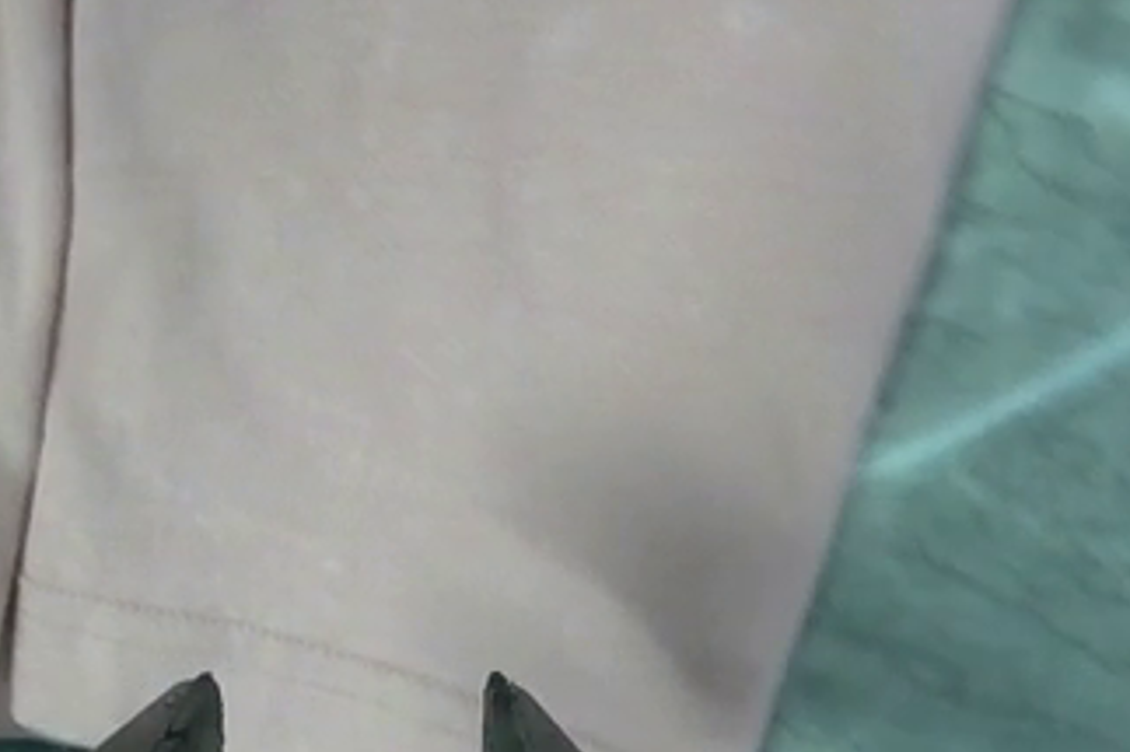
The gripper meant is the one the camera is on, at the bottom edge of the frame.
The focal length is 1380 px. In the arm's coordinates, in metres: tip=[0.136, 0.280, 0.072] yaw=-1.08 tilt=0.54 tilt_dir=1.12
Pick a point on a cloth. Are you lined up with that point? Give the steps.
Cloth: pixel (113, 208)
Going straight down, the gripper lands at: (503, 503)
Gap right in the image ≈ -0.059 m
Gap up in the image ≈ 0.040 m
Image right, in the arm's axes = (cos(yaw), sin(yaw)) = (cos(-1.08), sin(-1.08)) = (0.471, -0.882)
Image up, in the arm's axes = (-sin(yaw), cos(yaw)) = (0.882, 0.471)
Move = gap right × image right + gap up × image up = -0.059 × (0.471, -0.882) + 0.040 × (0.882, 0.471) = (0.007, 0.071) m
Goal = tip + move = (0.136, 0.280) + (0.007, 0.071) = (0.143, 0.351) m
Distance to move = √(0.007² + 0.071²) = 0.071 m
Lined up (within 0.02 m)? 0.071 ≥ 0.02, so no
